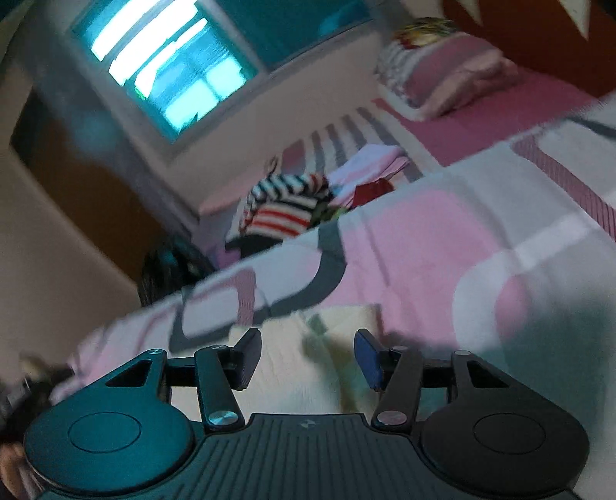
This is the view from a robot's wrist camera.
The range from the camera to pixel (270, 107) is 1531 mm.
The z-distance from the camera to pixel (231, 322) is 292 mm.
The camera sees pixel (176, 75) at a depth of 1435 mm.
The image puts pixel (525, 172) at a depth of 199 mm.
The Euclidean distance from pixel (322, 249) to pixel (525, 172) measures 220 mm.
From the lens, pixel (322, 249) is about 290 mm away.
